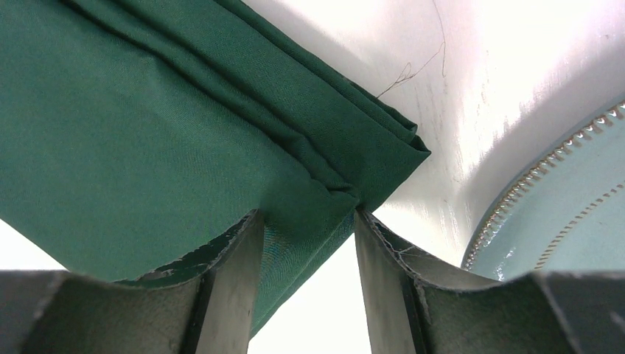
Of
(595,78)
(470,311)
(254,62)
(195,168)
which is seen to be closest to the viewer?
(470,311)

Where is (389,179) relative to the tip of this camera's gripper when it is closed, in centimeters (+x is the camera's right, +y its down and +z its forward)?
(3.7, -1.6, -0.6)

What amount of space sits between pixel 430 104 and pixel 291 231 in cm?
9.0

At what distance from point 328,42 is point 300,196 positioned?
70mm

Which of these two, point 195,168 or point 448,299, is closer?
point 448,299

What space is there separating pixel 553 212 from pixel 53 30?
0.790 feet

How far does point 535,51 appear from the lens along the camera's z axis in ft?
0.364

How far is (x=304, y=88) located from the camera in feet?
0.456

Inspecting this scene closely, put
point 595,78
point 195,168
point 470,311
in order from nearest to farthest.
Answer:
point 470,311 < point 595,78 < point 195,168

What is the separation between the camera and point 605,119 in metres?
0.096

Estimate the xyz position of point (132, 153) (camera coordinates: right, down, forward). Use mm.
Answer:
(-106, -15, 188)

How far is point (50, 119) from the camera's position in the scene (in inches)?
7.82

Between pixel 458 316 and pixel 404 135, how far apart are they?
0.315 ft

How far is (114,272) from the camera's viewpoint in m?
0.239

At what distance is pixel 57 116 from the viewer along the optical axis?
19.6 centimetres

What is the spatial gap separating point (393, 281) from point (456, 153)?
0.079 m

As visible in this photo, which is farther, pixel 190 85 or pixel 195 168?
pixel 195 168

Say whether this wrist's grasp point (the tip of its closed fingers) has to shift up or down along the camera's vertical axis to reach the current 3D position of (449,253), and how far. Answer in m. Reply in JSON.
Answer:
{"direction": "down", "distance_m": 0.020}

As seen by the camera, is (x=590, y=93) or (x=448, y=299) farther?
(x=590, y=93)

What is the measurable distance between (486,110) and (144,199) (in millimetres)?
196

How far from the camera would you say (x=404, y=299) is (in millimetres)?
68

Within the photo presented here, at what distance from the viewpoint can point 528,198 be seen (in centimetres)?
11.5

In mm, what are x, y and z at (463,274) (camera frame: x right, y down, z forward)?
(35, 22, 72)

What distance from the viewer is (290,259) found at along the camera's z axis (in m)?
0.172

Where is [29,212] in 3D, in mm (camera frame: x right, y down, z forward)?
(-214, 26, 239)

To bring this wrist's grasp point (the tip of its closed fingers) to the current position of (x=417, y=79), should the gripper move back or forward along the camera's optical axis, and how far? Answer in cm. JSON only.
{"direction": "back", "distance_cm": 2.2}

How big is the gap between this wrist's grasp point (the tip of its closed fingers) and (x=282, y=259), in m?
0.039
